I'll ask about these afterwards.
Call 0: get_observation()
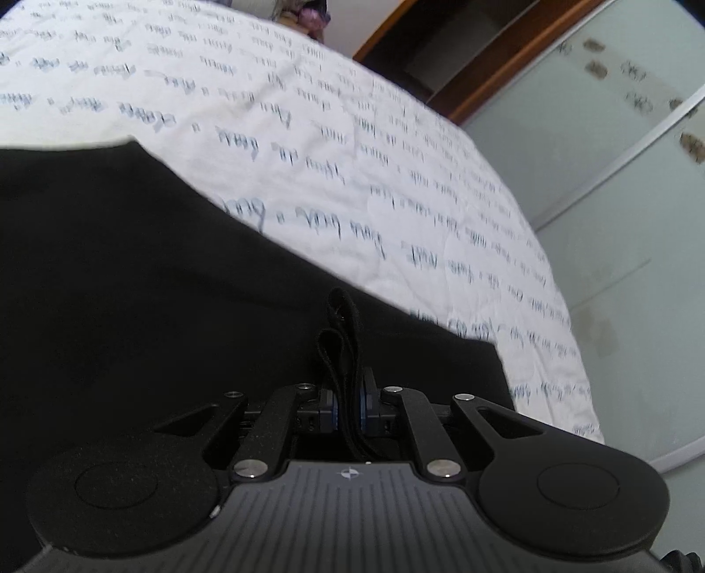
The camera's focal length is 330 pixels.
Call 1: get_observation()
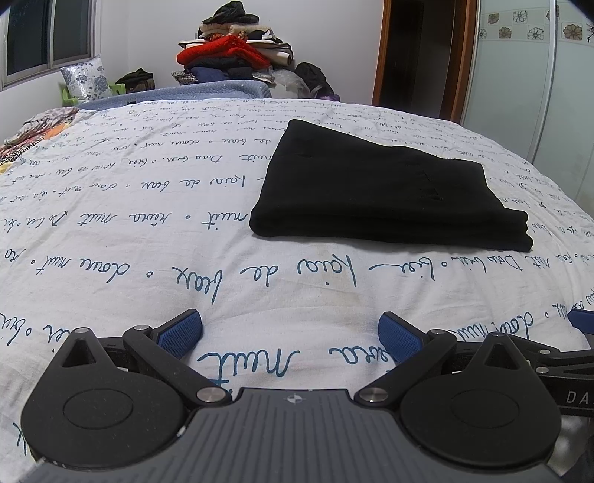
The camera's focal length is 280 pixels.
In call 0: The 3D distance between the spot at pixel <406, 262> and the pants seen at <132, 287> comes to 0.202 m.
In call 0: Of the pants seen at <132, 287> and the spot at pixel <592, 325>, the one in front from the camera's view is the pants seen at <132, 287>.
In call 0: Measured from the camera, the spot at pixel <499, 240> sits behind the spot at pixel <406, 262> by 0.161 m.
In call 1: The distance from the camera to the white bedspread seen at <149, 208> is 0.217 m.
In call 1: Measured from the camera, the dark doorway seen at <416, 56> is 2.764 m away.
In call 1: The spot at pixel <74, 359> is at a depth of 0.066 m.
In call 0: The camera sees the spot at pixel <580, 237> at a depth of 0.719 m.
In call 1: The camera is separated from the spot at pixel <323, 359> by 0.117 m.
